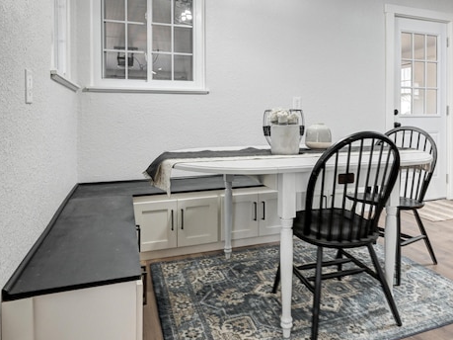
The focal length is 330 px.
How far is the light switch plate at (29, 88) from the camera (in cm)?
130.5
